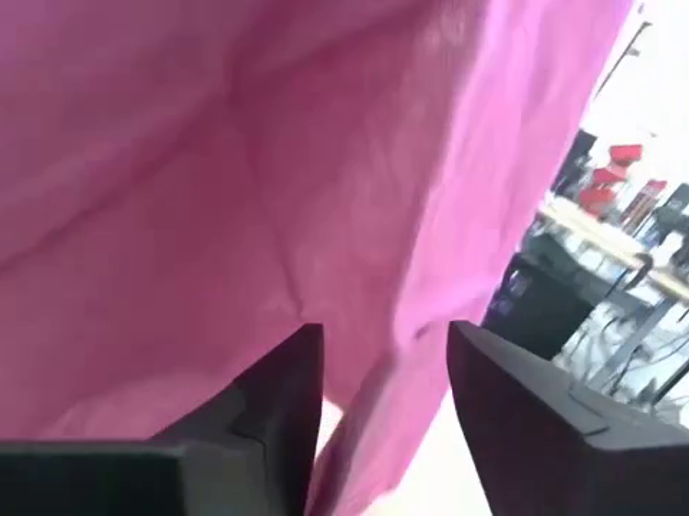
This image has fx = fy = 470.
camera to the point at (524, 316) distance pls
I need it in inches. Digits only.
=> 97.8
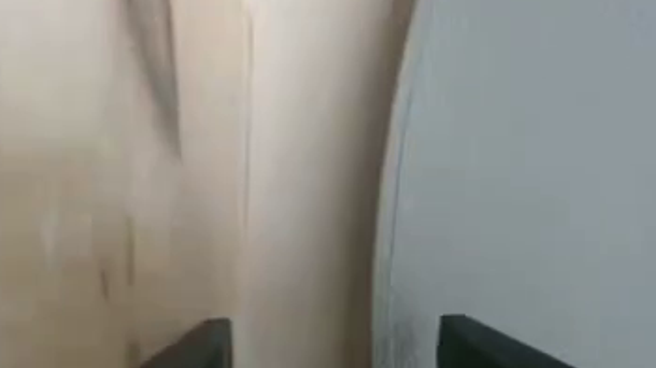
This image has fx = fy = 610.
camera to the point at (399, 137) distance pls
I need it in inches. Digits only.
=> 4.9
